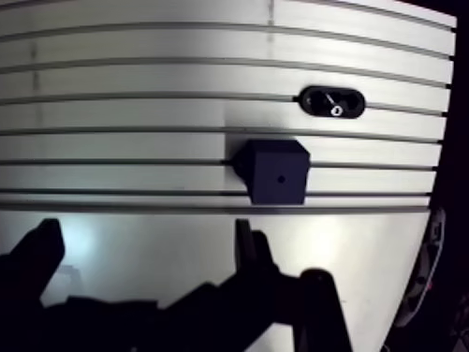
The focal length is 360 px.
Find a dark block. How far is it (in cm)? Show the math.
Position in the image: (271, 160)
Endpoints: (271, 139), (271, 203)
Apparent size = 203 − 139 = 64 px
Actual size ≈ 8.9 cm
Depth = focal length × actual size ÷ apparent size = 360 × 8.9 ÷ 64 = 50.1 cm
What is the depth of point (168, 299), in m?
0.617
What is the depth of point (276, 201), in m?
0.484
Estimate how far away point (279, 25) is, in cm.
46.1
